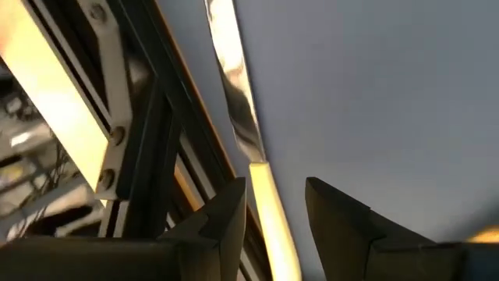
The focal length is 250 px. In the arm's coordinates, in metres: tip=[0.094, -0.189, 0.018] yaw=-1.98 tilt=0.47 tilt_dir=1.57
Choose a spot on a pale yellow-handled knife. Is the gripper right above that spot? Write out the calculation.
Pale yellow-handled knife: pixel (281, 250)
Spot straight below the gripper: (292, 158)
Error right in the image ≈ 0.002 m
Error up in the image ≈ -0.057 m
Image right, in the arm's axes = (cos(yaw), sin(yaw)) = (cos(-1.98), sin(-1.98)) = (-0.398, -0.917)
Image up, in the arm's axes = (-sin(yaw), cos(yaw)) = (0.917, -0.398)
Move = error right * image right + error up * image up = 0.002 * (-0.398, -0.917) + (-0.057) * (0.917, -0.398) = (-0.053, 0.021) m
New position = tip + move = (0.094, -0.189) + (-0.053, 0.021) = (0.041, -0.168) m
Distance to move = sqrt((-0.053)^2 + 0.021^2) = 0.057 m
Lined up (within 0.02 m)? 0.057 >= 0.02, so no
